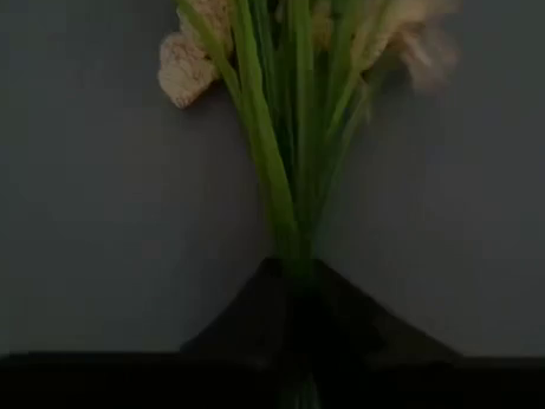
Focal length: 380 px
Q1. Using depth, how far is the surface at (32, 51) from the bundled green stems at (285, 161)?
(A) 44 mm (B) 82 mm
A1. (B)

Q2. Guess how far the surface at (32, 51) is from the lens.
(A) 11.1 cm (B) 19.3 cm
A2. (A)

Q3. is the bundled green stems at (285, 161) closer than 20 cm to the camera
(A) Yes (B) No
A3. (A)

